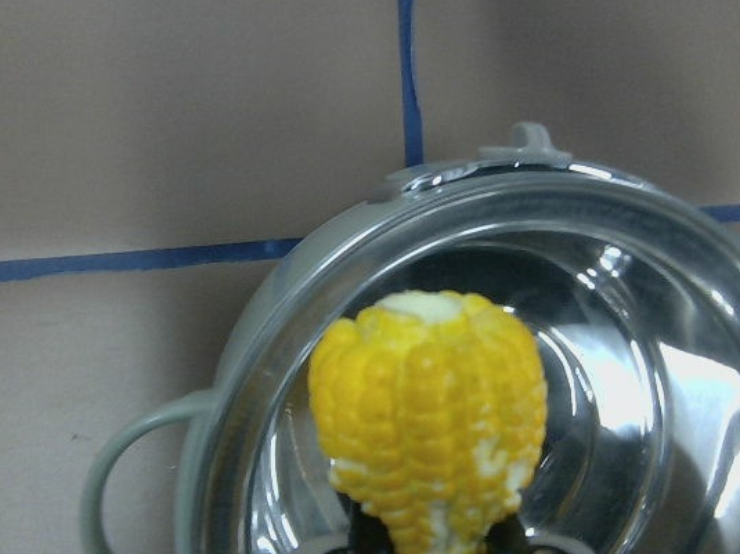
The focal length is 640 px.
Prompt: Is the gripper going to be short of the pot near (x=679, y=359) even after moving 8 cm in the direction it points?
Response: Yes

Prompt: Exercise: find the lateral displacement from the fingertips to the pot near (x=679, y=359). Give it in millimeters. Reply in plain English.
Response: Measured sideways from the fingers, the position of the pot near (x=679, y=359) is 118 mm to the right.

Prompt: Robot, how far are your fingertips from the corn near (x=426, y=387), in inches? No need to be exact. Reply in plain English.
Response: From the fingertips, the distance to the corn near (x=426, y=387) comes to 2 in.

